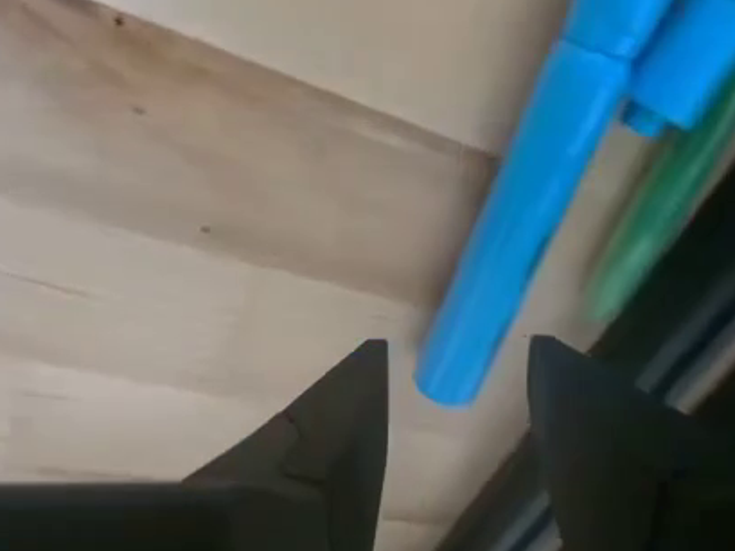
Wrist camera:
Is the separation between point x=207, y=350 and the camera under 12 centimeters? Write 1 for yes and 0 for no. 0
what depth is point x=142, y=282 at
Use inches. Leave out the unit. 6
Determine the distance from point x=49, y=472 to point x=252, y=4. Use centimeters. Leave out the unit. 15
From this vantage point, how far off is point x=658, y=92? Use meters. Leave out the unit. 0.11
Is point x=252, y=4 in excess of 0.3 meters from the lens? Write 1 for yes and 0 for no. 0
